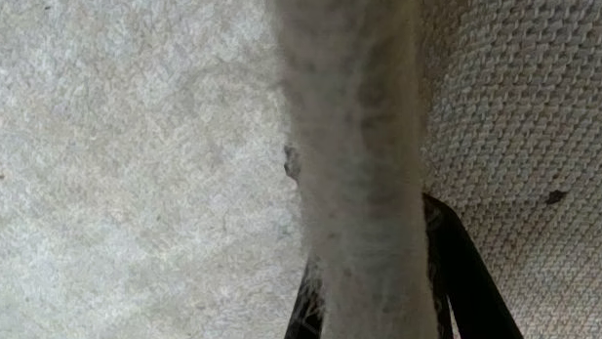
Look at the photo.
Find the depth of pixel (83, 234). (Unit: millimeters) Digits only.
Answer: 380
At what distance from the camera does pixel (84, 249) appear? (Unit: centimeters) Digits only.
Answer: 38.7
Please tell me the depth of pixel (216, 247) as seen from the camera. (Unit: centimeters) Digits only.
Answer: 38.0
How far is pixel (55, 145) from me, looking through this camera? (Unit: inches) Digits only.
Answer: 13.3
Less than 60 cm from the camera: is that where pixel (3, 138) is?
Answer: Yes.
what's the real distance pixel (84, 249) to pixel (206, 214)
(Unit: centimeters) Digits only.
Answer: 8.6
